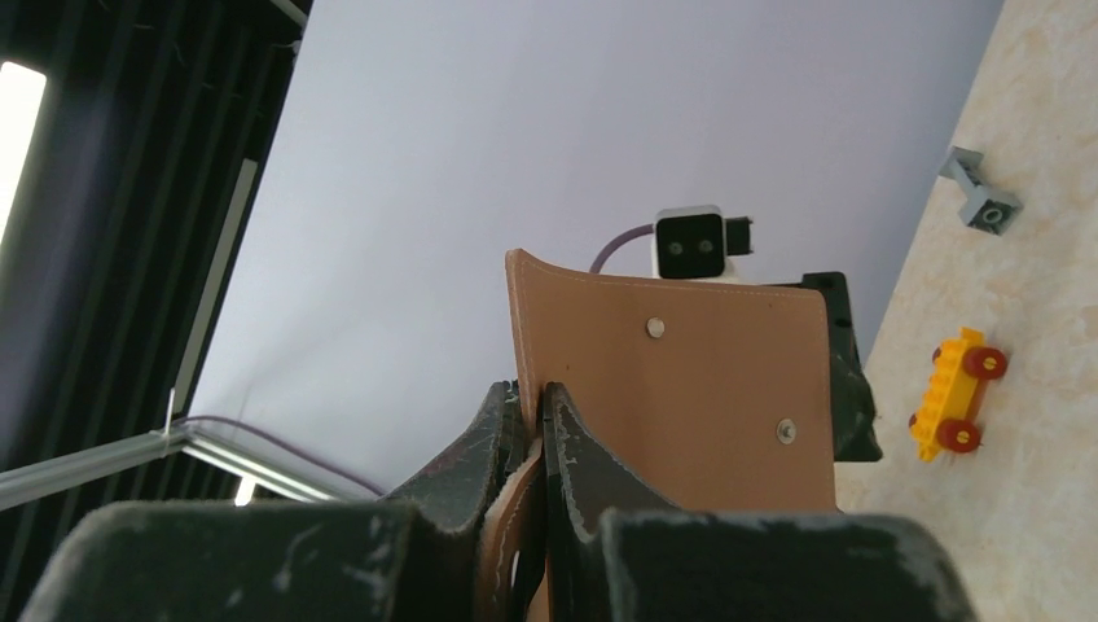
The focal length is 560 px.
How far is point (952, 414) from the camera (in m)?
0.47
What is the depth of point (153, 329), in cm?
207.4
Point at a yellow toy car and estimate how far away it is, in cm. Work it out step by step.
Position in the image: (970, 363)
Edge pixels: (935, 456), (980, 332)
Size in the image = sqrt((980 - 935)**2 + (456 - 332)**2) = 132 px
Actual size ~ 11.3 cm
Depth = focal length * actual size / size in the image = 560 * 11.3 / 132 = 47.9 cm
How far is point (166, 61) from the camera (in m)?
1.86
